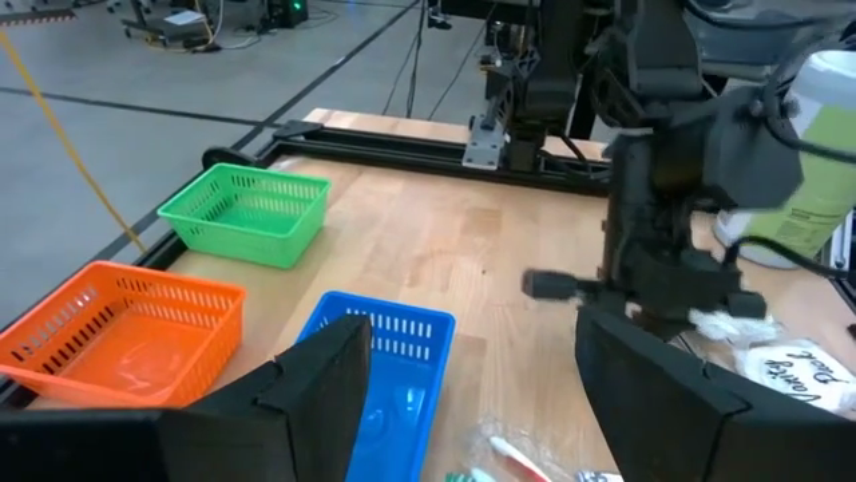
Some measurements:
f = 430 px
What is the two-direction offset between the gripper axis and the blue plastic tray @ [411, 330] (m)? left by 0.028 m; down by 0.135 m
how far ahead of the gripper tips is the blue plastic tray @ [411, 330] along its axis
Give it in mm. 220 mm
